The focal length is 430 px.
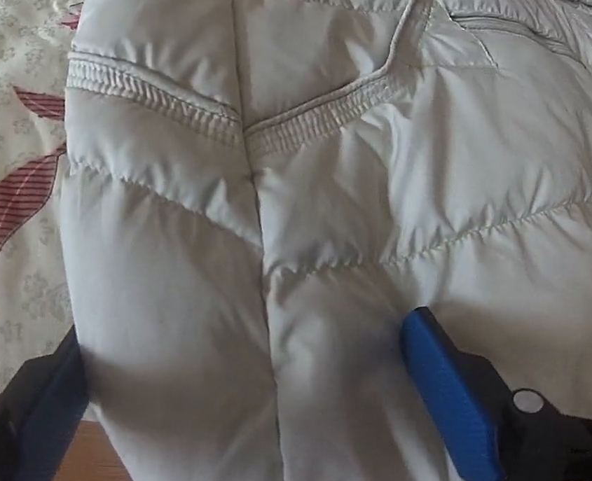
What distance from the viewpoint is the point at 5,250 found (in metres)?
0.112

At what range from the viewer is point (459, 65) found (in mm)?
156

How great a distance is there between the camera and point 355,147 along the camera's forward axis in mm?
130

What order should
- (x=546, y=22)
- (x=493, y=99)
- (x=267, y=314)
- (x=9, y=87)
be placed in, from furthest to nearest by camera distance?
1. (x=546, y=22)
2. (x=493, y=99)
3. (x=9, y=87)
4. (x=267, y=314)

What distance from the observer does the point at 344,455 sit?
10.1 centimetres

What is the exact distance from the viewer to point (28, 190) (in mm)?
120

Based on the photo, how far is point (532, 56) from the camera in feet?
0.548

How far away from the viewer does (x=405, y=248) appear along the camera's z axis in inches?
4.86

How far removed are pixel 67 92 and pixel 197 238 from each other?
6.4 cm

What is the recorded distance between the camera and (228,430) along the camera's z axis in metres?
0.097

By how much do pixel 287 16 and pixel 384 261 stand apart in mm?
94

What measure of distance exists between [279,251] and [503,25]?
0.523 ft

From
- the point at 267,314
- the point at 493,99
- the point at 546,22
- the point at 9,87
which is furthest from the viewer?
the point at 546,22

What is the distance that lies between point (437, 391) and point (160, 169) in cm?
8.7

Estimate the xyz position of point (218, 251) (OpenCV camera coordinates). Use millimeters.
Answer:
(-19, 3, 105)

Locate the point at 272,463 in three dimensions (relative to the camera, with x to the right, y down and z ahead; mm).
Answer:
(-5, 56, 98)

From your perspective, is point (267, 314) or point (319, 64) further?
point (319, 64)

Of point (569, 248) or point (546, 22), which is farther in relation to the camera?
point (546, 22)

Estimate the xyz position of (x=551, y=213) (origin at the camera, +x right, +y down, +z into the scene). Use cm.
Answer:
(9.2, -0.8, 13.5)

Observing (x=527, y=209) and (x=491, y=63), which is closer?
(x=527, y=209)

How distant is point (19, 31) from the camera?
5.33 inches
